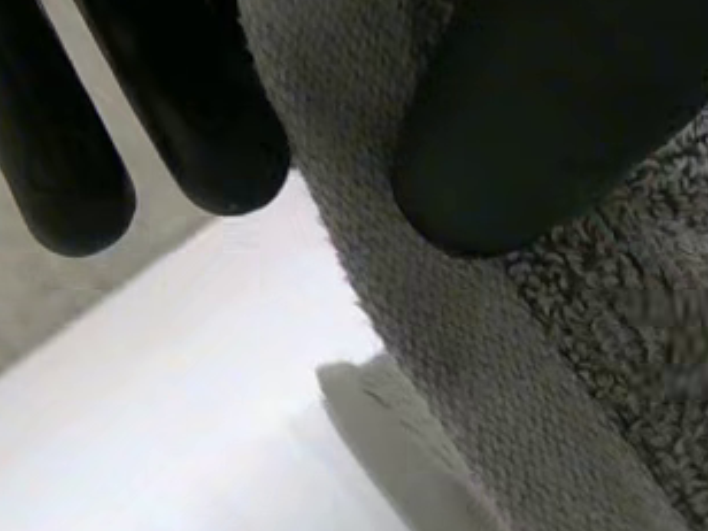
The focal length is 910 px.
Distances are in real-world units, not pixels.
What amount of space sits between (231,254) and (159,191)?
99mm

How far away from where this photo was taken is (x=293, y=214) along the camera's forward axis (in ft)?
1.84

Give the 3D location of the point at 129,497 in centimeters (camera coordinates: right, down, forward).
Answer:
(-9.0, 9.3, 36.3)

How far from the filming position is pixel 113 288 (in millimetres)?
624

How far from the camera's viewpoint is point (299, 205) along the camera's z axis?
569 mm

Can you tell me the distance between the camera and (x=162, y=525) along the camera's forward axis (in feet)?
1.10

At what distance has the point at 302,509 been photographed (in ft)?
0.99

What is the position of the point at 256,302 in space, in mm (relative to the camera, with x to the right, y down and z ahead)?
(-51, 19, 468)

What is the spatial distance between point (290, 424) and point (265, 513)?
46mm

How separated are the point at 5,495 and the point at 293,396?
0.17 meters

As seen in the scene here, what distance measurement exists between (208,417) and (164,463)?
27 mm

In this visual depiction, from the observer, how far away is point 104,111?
600 millimetres

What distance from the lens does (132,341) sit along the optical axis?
1.701 ft

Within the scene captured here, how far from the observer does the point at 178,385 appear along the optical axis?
0.43 meters

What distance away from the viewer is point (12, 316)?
601 mm

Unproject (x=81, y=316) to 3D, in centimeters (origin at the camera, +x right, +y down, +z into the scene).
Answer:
(-18.7, 3.4, 61.7)
